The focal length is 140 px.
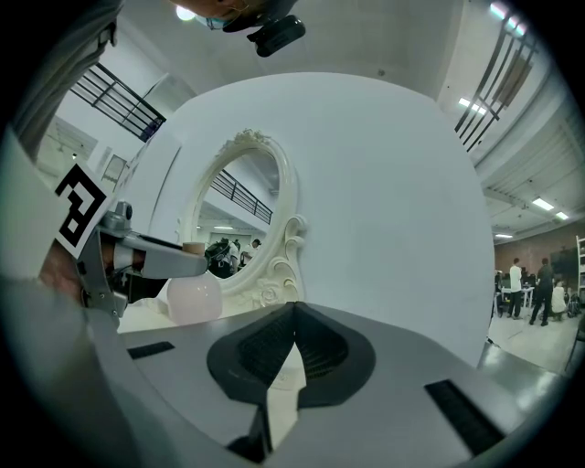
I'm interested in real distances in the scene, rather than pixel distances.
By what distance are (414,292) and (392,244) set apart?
0.146 m

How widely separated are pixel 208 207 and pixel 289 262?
494mm

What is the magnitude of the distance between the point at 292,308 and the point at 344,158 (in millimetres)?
490

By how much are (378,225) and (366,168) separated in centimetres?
19.7

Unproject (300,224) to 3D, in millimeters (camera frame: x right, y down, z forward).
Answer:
(17, -27, 389)

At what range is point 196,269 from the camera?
0.128 metres

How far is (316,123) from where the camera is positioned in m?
0.493

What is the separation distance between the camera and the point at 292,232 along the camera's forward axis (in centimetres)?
39.1

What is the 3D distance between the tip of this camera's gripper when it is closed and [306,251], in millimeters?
296

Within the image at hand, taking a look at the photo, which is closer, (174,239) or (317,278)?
(317,278)

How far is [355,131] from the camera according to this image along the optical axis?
0.441 metres

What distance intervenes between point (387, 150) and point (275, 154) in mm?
411

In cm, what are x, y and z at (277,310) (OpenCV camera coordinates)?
(-1.2, 5.7, 9.4)

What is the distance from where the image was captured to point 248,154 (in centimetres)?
57.2

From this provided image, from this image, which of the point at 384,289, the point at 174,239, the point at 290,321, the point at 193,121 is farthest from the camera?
the point at 193,121

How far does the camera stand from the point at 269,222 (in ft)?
1.478

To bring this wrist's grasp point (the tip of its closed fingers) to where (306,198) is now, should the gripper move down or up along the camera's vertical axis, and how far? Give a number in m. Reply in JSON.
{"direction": "up", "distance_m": 0.166}

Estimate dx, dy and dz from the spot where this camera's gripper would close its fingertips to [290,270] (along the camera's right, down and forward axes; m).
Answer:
(-0.004, 0.046, 0.259)

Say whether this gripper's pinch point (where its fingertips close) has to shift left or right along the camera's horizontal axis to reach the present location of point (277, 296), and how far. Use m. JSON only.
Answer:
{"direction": "left", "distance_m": 0.038}

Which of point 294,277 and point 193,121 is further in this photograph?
point 193,121

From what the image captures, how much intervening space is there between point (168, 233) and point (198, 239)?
11.25 inches

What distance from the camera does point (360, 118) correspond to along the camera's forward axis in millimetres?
450

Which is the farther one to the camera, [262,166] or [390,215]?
[262,166]

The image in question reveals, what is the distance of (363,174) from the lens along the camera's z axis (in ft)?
1.310

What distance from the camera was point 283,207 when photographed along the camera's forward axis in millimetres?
406

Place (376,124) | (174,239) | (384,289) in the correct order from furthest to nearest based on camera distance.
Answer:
(174,239), (376,124), (384,289)

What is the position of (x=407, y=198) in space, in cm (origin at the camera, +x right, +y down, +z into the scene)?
(34.4, -10.7, 34.4)
